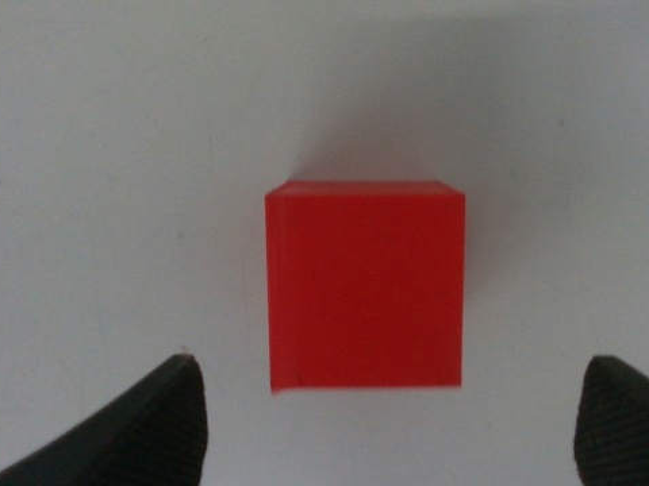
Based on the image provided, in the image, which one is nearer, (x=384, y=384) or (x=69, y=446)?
(x=69, y=446)

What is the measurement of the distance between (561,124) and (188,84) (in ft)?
0.393

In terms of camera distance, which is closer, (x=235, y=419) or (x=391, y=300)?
(x=391, y=300)

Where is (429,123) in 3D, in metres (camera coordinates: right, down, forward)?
(0.034, -0.039, 0.195)

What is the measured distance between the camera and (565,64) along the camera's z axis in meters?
0.191

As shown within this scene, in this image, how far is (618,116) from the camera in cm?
19.4

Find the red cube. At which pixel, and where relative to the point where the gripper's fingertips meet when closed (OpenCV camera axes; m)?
(365, 286), offset (-0.003, -0.020, 0.032)

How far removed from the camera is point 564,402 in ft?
0.695

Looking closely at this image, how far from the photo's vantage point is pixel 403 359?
6.02 inches

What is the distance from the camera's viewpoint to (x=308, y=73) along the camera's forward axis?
19.3 cm

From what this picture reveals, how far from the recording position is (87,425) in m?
0.090

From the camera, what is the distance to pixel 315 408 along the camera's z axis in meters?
0.215

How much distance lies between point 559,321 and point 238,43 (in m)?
0.140

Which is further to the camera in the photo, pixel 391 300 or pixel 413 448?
pixel 413 448

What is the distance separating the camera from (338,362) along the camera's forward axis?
0.504 feet

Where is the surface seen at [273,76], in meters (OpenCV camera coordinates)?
(-0.016, -0.052, 0.194)

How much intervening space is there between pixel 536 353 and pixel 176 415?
5.70 inches

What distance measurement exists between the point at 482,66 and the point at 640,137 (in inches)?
2.25
